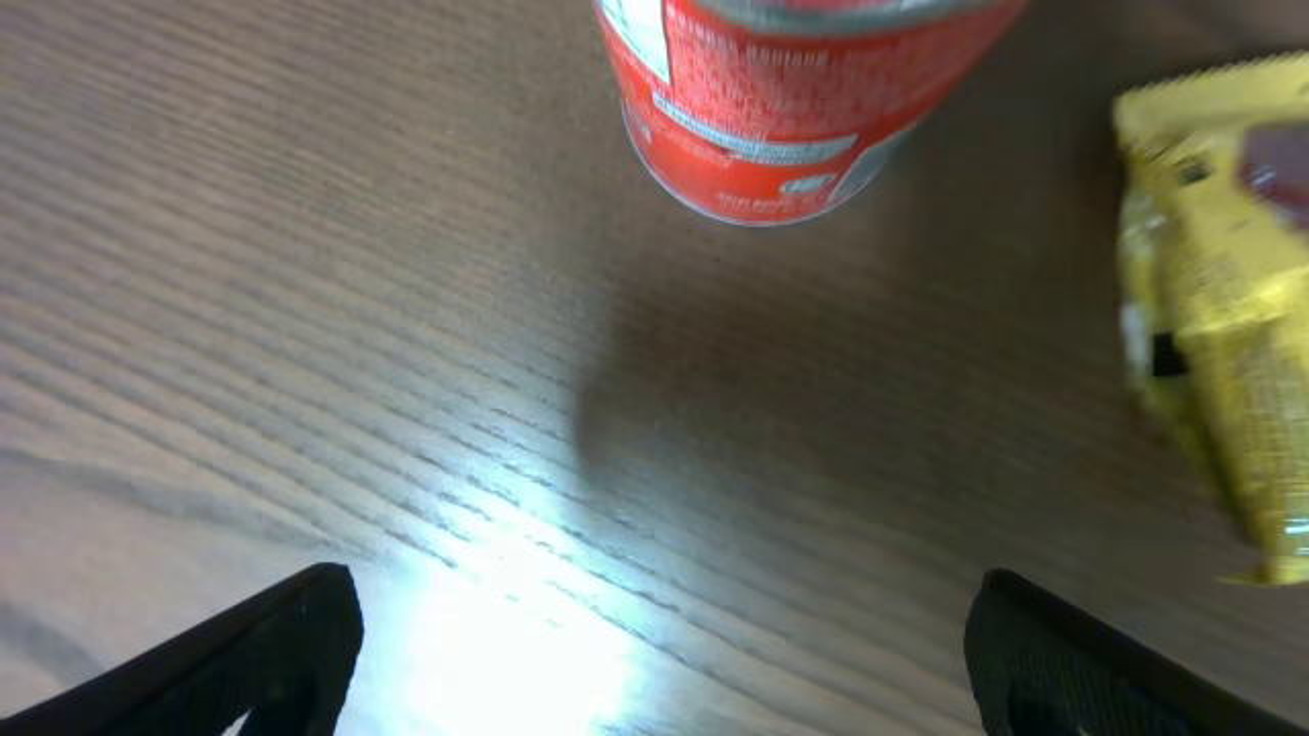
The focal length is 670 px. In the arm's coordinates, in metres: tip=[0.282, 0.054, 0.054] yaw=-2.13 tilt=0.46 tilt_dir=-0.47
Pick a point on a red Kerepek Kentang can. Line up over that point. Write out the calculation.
Red Kerepek Kentang can: pixel (780, 88)
Going straight down, the gripper lands at: (667, 509)
Gap right in the image: about 0.016 m
Gap up in the image: about 0.068 m
Image right, in the arm's axes = (cos(yaw), sin(yaw)) = (cos(-2.13), sin(-2.13)) = (-0.531, -0.848)
Image up, in the arm's axes = (-sin(yaw), cos(yaw)) = (0.848, -0.531)
Move = gap right * image right + gap up * image up = 0.016 * (-0.531, -0.848) + 0.068 * (0.848, -0.531) = (0.049, -0.050) m
New position = tip + move = (0.282, 0.054) + (0.049, -0.050) = (0.331, 0.004) m
Distance to move = sqrt(0.049^2 + (-0.050)^2) = 0.070 m
Lined up to begin with (within 0.02 m)? 0.070 >= 0.02, so no
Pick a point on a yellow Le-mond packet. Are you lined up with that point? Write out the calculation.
Yellow Le-mond packet: pixel (1211, 125)
Going straight down, the gripper lands at: (667, 509)
Gap right in the image: about 0.114 m
Gap up in the image: about 0.086 m
Image right, in the arm's axes = (cos(yaw), sin(yaw)) = (cos(-2.13), sin(-2.13)) = (-0.531, -0.848)
Image up, in the arm's axes = (-sin(yaw), cos(yaw)) = (0.848, -0.531)
Move = gap right * image right + gap up * image up = 0.114 * (-0.531, -0.848) + 0.086 * (0.848, -0.531) = (0.012, -0.142) m
New position = tip + move = (0.282, 0.054) + (0.012, -0.142) = (0.294, -0.088) m
Distance to move = sqrt(0.012^2 + (-0.142)^2) = 0.143 m
Lined up (within 0.02 m)? 0.143 >= 0.02, so no
